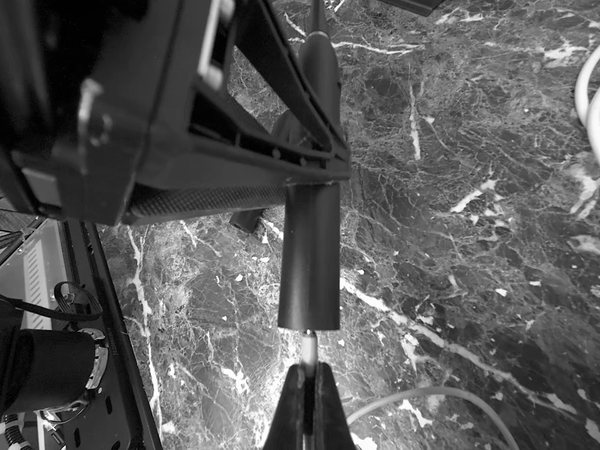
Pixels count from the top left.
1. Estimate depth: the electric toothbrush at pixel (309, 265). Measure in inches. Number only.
3.9
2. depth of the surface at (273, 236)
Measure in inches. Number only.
9.8
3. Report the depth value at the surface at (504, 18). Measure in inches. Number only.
9.7
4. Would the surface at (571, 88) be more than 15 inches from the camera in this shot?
No
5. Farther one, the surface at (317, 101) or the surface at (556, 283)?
surface at (556, 283)
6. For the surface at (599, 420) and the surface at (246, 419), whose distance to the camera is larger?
surface at (246, 419)
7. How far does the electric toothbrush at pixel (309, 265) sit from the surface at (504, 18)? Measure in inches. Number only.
12.6
